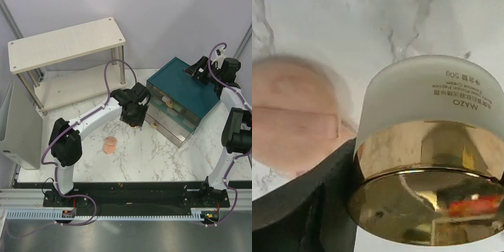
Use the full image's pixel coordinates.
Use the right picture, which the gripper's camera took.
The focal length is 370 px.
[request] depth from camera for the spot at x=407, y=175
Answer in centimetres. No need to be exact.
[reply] 11
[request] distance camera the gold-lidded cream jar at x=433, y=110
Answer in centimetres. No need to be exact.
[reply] 11
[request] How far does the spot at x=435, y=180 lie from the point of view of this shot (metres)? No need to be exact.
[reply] 0.11
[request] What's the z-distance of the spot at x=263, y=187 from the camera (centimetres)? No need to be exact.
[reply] 27
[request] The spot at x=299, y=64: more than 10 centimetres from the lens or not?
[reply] Yes
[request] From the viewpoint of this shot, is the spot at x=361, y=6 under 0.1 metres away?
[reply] No
